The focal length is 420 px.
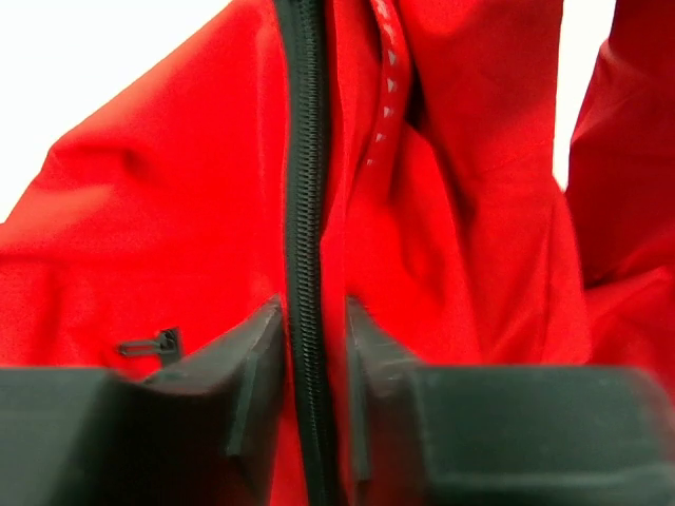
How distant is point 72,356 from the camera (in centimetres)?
22.9

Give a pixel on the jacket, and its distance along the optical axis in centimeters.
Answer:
(159,211), 22.2 centimeters

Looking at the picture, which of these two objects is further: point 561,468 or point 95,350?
point 95,350

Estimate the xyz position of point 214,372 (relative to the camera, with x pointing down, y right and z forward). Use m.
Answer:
(0.022, -0.022, 0.079)

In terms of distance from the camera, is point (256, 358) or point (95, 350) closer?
point (256, 358)

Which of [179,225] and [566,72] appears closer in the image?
[179,225]

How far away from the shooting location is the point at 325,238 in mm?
115

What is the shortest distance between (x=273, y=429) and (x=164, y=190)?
14.9cm

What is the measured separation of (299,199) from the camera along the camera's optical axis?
11.3 cm

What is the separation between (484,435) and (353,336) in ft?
0.234

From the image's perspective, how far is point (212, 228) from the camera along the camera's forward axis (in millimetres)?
230

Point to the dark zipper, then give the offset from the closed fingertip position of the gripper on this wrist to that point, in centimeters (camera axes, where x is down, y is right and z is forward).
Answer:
[307, 158], offset (-4.3, -0.1, -3.7)

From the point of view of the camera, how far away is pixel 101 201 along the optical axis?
0.215m

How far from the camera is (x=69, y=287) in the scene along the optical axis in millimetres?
231

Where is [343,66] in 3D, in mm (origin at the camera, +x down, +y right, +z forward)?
(-51, 4, 112)

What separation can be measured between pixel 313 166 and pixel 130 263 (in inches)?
6.40

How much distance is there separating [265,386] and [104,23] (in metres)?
0.464

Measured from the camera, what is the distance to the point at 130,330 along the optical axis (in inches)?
9.57

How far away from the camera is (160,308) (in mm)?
242
